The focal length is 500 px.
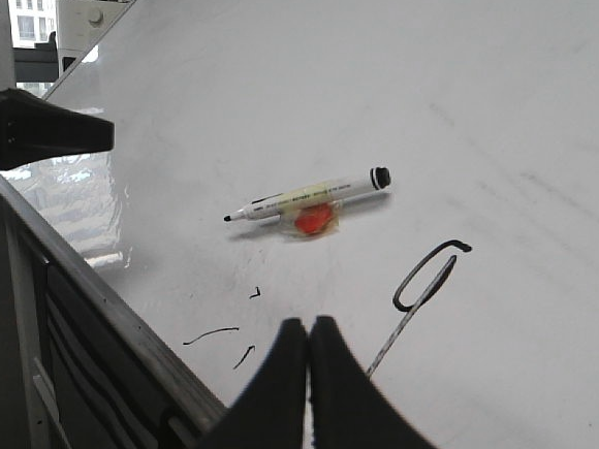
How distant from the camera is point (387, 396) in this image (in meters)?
0.271

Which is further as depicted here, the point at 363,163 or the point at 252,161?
the point at 252,161

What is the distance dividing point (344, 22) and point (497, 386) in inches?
14.61

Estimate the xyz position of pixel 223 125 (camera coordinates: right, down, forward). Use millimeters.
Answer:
(-77, -101, 516)

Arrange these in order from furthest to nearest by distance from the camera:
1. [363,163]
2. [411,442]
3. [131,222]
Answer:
1. [131,222]
2. [363,163]
3. [411,442]

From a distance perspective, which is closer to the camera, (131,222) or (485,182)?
(485,182)

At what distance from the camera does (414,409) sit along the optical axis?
26.0 centimetres

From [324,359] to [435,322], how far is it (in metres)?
0.203

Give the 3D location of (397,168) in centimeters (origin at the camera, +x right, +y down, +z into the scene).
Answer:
(6.9, -3.9, 35.4)

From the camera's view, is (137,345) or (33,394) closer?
(137,345)

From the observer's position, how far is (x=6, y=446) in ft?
3.531

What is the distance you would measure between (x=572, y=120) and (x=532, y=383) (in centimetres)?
15.7

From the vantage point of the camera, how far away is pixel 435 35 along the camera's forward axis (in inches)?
15.95

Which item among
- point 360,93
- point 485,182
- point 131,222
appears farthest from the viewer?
point 131,222

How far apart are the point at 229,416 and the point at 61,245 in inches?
21.32

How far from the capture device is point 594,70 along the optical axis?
1.005 ft

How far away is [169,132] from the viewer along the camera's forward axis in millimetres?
570

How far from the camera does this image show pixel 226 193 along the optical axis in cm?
45.2

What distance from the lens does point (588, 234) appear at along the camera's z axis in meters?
0.259

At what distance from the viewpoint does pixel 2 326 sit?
3.209 feet

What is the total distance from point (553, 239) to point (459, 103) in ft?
0.422

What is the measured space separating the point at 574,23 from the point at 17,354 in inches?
42.15

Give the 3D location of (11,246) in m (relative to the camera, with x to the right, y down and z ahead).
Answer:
(-0.500, 0.037, 0.898)
